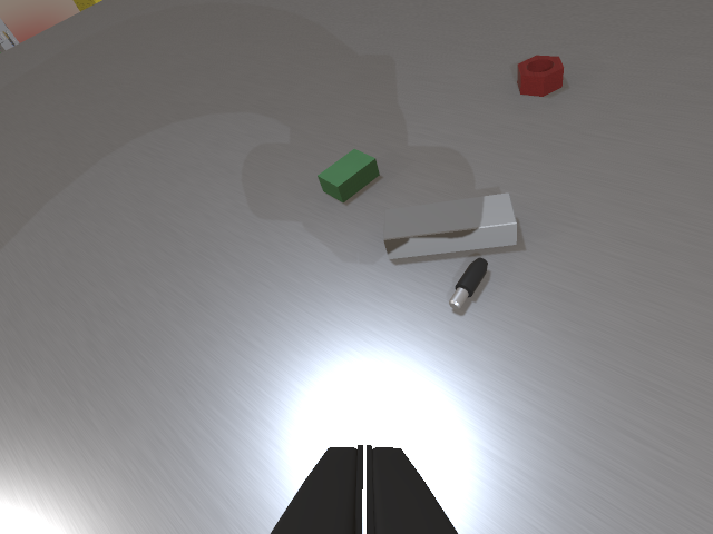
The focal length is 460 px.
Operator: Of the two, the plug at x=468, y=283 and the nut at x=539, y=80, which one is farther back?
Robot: nut
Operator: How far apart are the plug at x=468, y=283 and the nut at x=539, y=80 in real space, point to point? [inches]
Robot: 9.7
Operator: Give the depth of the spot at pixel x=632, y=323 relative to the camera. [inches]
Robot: 10.8
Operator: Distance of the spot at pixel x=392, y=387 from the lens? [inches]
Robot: 11.2
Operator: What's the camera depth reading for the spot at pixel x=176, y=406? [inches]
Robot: 12.3
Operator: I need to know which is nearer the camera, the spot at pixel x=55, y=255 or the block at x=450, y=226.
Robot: block at x=450, y=226
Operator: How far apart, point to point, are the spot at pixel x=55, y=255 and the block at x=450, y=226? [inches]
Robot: 15.5
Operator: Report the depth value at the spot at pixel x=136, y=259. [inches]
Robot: 16.9
